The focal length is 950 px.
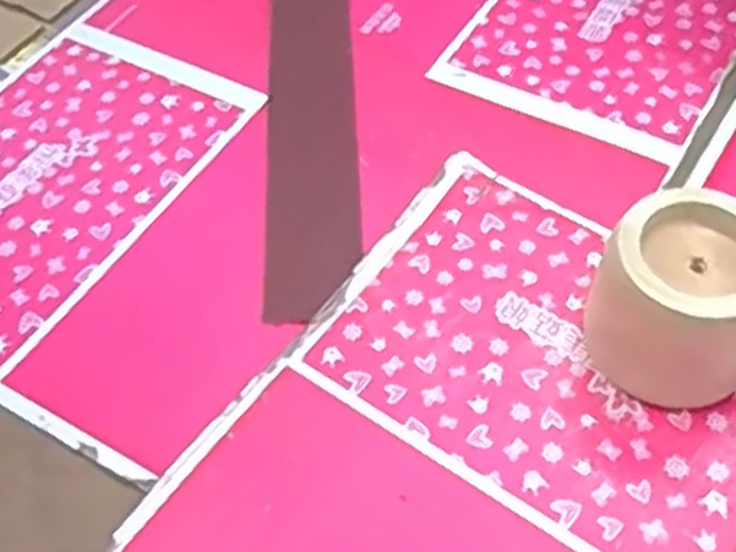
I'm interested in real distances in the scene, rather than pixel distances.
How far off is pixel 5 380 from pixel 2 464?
0.078 m

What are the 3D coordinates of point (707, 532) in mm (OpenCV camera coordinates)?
(254, 191, 711)

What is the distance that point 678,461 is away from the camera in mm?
741

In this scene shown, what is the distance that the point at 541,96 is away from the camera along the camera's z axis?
3.299ft

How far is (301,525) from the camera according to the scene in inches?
28.82

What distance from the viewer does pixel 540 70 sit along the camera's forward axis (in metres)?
1.029

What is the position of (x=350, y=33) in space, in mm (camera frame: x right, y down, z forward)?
(-19, -279, 1087)

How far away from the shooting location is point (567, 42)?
1.055 m

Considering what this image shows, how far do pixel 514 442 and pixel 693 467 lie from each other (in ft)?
0.457

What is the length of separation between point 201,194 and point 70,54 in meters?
0.288

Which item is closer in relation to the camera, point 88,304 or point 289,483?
point 289,483

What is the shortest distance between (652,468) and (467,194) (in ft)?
1.031

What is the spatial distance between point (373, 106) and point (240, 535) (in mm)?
488

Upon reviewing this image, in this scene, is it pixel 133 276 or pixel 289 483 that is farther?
pixel 133 276

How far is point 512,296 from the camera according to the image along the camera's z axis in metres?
0.851

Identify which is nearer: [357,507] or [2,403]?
[357,507]

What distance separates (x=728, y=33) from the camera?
41.20 inches

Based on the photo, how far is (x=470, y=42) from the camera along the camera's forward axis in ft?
3.489

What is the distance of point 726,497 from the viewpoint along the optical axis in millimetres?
725

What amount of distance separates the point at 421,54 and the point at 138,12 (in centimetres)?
37.1

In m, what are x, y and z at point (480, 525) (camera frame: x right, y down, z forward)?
(0.086, 0.188, 0.723)
